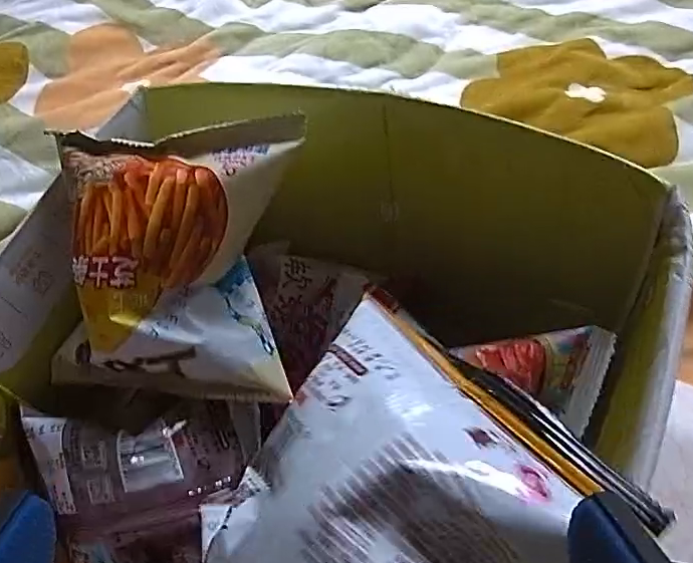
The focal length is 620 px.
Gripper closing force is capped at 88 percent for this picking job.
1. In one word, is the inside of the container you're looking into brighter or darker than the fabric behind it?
Darker
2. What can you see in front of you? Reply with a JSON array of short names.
["open box", "snack packets", "floral quilted fabric", "blue gripper tips"]
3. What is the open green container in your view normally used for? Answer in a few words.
Holding or storing items
4. How far does the camera sit from the silver bag located at (386, 523) in millimeters? No need to be exact.
146
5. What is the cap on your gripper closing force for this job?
My gripper closing force is capped at 88 percent.
